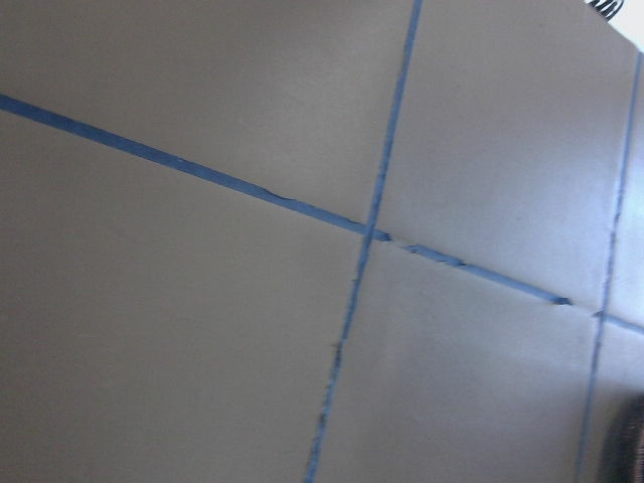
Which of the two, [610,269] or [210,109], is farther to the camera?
[610,269]

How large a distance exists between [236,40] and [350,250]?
20.5 cm

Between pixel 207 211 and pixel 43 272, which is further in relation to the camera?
pixel 207 211

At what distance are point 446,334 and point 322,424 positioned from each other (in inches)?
6.40

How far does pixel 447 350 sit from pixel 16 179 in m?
0.407

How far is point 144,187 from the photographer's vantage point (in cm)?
34.8

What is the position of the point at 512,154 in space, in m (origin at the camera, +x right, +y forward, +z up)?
(0.223, 0.549, 0.105)

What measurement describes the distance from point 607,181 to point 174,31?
583 mm

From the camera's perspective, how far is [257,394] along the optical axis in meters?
0.383

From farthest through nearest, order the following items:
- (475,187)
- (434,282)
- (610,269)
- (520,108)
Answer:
(610,269) > (520,108) > (475,187) > (434,282)

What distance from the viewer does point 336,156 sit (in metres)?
0.431

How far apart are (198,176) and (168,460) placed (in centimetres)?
21.6

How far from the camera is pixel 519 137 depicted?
1.824ft

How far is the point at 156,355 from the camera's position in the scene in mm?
347

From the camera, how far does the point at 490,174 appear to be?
52.9 centimetres

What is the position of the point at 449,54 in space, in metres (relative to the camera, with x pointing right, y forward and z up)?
(0.137, 0.506, 0.205)

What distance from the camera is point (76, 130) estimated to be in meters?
0.328

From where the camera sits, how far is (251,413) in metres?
0.380

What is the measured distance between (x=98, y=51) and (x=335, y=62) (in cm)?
20.2

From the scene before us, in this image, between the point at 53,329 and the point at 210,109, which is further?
the point at 210,109

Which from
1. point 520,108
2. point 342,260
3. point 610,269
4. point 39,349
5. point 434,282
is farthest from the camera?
point 610,269

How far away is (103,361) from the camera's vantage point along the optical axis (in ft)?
1.080

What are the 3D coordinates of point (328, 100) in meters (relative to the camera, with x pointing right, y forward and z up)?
(0.006, 0.430, 0.132)
